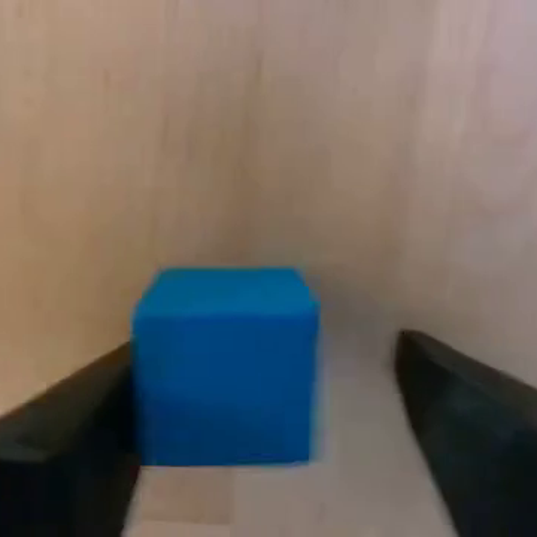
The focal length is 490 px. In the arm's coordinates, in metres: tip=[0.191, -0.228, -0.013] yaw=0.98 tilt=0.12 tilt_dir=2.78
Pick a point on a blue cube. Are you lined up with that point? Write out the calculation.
Blue cube: pixel (225, 363)
Spot straight below the gripper: (285, 357)
Error right in the image: about -0.012 m
Error up in the image: about 0.012 m
Image right, in the arm's axes = (cos(yaw), sin(yaw)) = (cos(0.98), sin(0.98)) = (0.557, 0.830)
Image up, in the arm's axes = (-sin(yaw), cos(yaw)) = (-0.830, 0.557)
Move = error right * image right + error up * image up = -0.012 * (0.557, 0.830) + 0.012 * (-0.830, 0.557) = (-0.017, -0.003) m
New position = tip + move = (0.191, -0.228) + (-0.017, -0.003) = (0.174, -0.231) m
Distance to move = sqrt((-0.017)^2 + (-0.003)^2) = 0.017 m
Lined up (within 0.02 m)? 0.017 < 0.02, so yes
